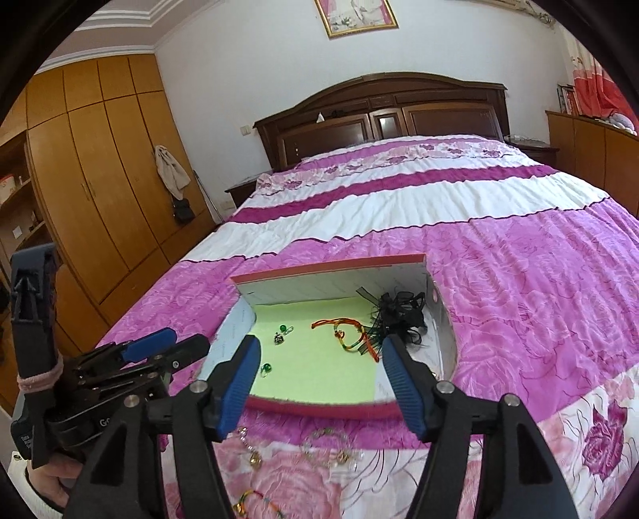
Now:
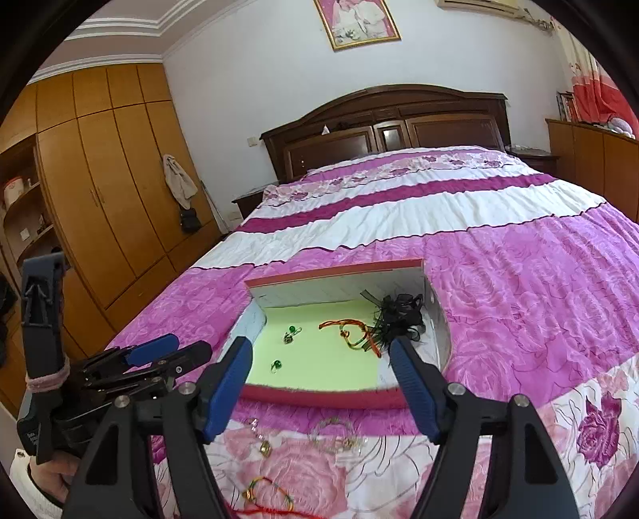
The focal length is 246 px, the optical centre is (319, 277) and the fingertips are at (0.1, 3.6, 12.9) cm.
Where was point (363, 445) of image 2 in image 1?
[359, 459]
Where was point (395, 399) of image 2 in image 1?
[395, 411]
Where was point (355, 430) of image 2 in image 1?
[351, 442]
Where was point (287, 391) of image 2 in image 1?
[276, 402]
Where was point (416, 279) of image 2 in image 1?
[417, 276]
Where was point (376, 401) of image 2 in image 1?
[373, 412]
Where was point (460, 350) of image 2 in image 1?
[464, 355]
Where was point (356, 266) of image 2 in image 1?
[352, 261]
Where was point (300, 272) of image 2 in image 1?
[291, 268]
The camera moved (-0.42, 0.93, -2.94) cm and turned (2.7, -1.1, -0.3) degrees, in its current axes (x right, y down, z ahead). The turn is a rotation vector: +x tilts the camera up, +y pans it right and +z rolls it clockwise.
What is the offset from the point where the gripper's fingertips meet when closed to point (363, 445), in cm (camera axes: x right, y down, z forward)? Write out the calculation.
In image 1: (359, 459)
Lens distortion: too large to triangulate
Estimated depth ≈ 19.7 cm
Right of the camera ≈ 4.3 cm
Down from the camera ≈ 16.4 cm
Offset = (right, down, depth) - fingertips = (4.3, 16.4, 19.7) - (0.1, 3.6, 12.9) = (4.2, 12.8, 6.8) cm
Would the fingertips close on that exact spot? no
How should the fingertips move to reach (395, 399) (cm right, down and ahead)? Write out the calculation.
In image 1: (395, 411)
Lens distortion: too large to triangulate
Estimated depth ≈ 20.6 cm
Right of the camera ≈ 7.3 cm
Down from the camera ≈ 11.7 cm
Offset = (right, down, depth) - fingertips = (7.3, 11.7, 20.6) - (0.1, 3.6, 12.9) = (7.2, 8.1, 7.7) cm
Would the fingertips close on that exact spot? no
